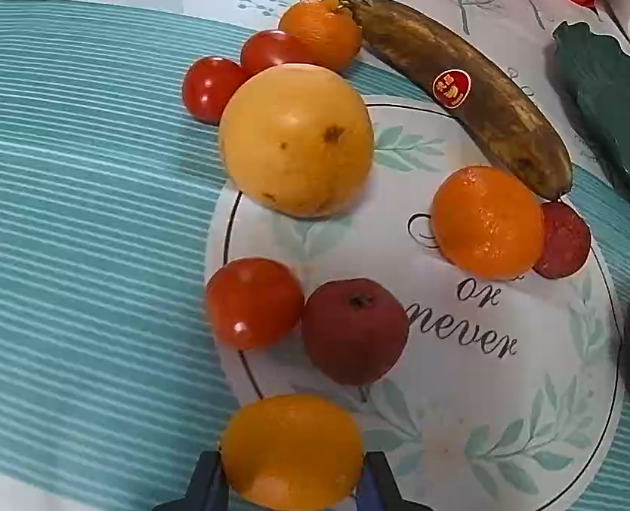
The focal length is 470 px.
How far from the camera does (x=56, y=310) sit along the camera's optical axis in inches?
5.38

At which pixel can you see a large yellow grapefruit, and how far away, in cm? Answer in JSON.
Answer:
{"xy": [298, 139], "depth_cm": 13.9}

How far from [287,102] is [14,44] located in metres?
0.168

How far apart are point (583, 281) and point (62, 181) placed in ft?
0.787

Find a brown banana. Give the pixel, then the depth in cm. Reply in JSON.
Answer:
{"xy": [469, 90], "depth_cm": 21.0}

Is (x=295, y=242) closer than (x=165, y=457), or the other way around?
(x=165, y=457)

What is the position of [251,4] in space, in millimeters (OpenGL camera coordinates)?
(-33, 148, -241)

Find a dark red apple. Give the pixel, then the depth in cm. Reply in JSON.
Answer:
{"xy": [355, 333], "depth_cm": 13.1}

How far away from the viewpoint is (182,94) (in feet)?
0.578

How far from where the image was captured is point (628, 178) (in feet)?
0.780

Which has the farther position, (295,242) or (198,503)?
(295,242)

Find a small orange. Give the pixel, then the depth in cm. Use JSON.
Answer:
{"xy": [291, 454], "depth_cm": 10.0}

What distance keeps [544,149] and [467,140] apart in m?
0.047

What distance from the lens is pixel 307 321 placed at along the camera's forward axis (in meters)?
0.137

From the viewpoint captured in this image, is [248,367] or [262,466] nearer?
[262,466]

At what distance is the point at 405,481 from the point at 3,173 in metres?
0.191

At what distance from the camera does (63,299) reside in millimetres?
139

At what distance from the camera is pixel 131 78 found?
0.192 meters

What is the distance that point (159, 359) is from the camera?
13.8cm

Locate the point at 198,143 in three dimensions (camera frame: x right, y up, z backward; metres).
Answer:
(-0.046, 0.047, -0.182)

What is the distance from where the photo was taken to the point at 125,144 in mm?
173
